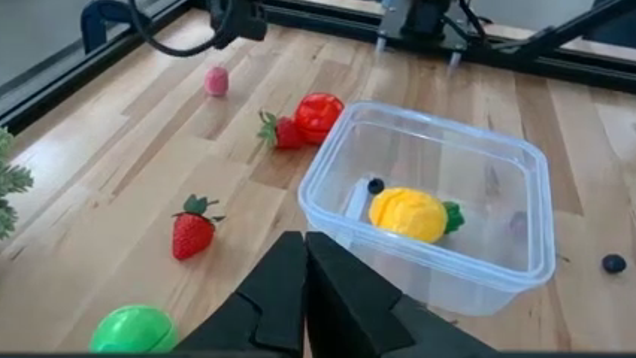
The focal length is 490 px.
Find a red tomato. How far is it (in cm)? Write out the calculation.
Pixel: (318, 111)
Edge pixels: (303, 135), (329, 94)
Size in the image = √((329 - 303)² + (135 - 94)²) = 49 px
Actual size ≈ 5.1 cm
Distance = focal length · actual size / size in the image = 490 · 5.1 / 49 = 51.0 cm
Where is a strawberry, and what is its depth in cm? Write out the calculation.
Pixel: (193, 234)
Edge pixels: (178, 259), (207, 200)
Size in the image = √((207 - 178)² + (259 - 200)²) = 66 px
Actual size ≈ 5.3 cm
Distance = focal length · actual size / size in the image = 490 · 5.3 / 66 = 39.3 cm
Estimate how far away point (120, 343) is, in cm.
26.7
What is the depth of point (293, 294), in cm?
7.4
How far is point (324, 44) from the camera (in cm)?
70.7
